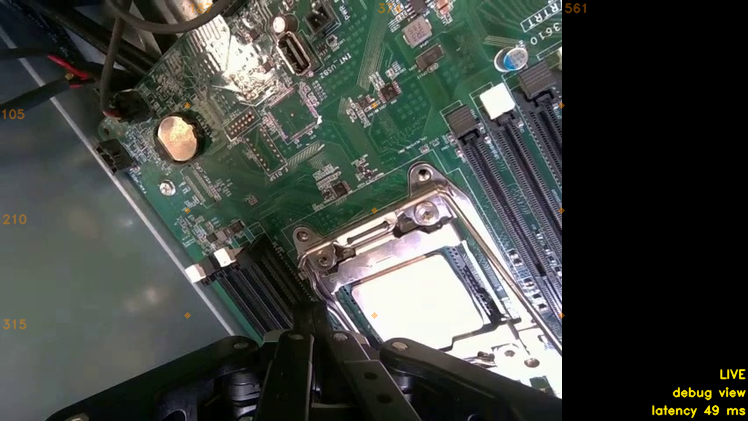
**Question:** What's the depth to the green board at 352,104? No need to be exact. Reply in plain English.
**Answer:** Estimated at 0.13 m.

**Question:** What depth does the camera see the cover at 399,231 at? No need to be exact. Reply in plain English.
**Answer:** I'd estimate 0.14 m.

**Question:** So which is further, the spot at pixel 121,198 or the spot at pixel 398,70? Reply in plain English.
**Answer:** The spot at pixel 121,198 is farther.

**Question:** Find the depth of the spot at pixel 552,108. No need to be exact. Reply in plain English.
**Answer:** The depth is 0.10 m.

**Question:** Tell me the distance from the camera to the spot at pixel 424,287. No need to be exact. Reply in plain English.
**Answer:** Somewhere near 0.14 m.

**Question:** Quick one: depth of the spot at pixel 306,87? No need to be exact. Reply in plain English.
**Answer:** Its depth is about 0.13 m.

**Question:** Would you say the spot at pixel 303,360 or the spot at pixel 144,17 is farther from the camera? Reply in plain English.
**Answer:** The spot at pixel 144,17 is the farther one.

